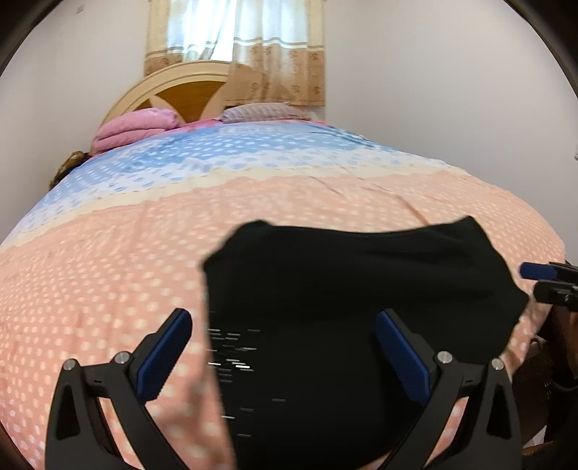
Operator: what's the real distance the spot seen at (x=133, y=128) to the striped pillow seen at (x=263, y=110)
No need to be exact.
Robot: 36 in
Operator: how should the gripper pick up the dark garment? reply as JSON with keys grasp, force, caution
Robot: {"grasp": "pinch a loose edge or fold", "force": "light but firm enough not to slip", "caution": "don't grab the bedding along with it"}
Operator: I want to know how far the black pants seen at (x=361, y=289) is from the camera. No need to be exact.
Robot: 5 in
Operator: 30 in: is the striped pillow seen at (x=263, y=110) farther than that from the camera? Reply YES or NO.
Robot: YES
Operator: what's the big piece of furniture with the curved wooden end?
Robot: a bed
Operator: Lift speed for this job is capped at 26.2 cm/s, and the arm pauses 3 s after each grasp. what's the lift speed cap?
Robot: Lift speed is capped at 26.2 cm/s.
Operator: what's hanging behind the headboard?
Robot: a curtain
